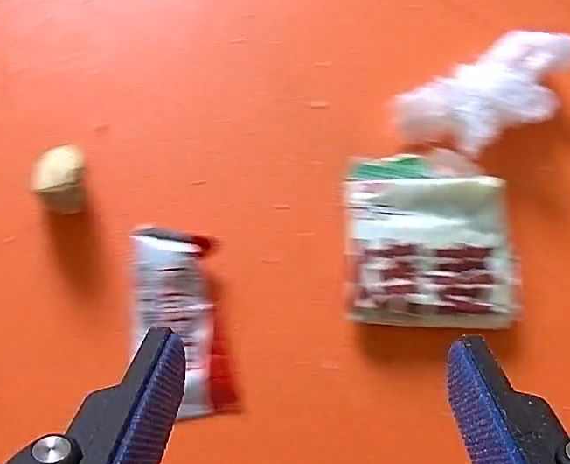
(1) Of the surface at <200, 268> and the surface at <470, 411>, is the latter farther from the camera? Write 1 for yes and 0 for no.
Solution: 0
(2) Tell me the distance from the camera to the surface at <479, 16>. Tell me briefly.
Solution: About 12.8 inches from the camera.
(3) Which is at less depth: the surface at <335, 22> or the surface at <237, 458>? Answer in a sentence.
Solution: The surface at <237, 458> is nearer.
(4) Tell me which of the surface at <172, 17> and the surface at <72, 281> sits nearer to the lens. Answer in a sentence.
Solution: The surface at <72, 281> is the nearer one.
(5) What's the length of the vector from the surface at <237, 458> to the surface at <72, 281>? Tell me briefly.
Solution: Close to 4.4 inches.
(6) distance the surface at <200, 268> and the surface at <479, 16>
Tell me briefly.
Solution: About 9.4 inches.
